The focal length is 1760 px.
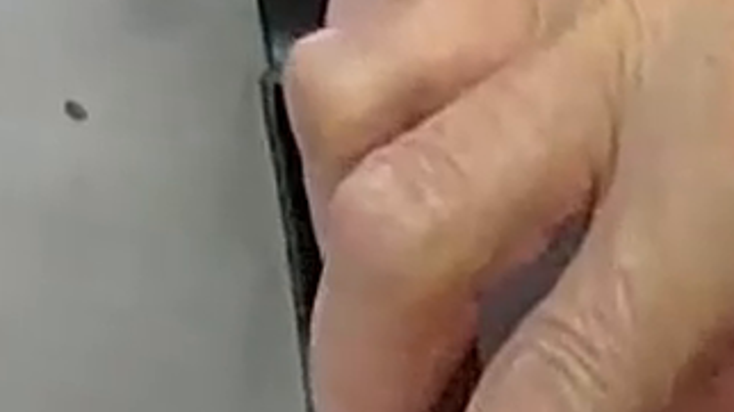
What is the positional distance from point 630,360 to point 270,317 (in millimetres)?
77

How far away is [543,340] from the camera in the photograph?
20.4cm

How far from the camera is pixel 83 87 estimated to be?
29.7 centimetres

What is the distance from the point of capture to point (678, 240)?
0.197 m

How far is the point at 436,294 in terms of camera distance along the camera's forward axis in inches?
8.05

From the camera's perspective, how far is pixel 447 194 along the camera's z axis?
20.1 cm

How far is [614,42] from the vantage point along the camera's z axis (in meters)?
0.205

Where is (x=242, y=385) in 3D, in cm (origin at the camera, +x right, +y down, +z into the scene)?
(-1.8, 2.6, 25.9)

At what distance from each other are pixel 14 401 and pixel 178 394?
26 millimetres

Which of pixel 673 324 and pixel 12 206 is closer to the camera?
pixel 673 324

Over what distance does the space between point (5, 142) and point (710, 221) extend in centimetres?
13.8

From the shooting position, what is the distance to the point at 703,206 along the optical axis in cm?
19.6

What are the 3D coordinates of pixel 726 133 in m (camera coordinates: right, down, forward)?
(0.041, -0.008, 0.197)

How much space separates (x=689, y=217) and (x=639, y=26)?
0.024 meters

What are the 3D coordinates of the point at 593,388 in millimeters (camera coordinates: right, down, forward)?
(26, 21, 199)

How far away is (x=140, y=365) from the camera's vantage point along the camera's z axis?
0.873ft

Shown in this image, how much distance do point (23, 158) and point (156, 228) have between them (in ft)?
0.095

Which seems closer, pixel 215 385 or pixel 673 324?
pixel 673 324

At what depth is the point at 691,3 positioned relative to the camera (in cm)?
20.3

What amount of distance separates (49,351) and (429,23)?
8.7 cm
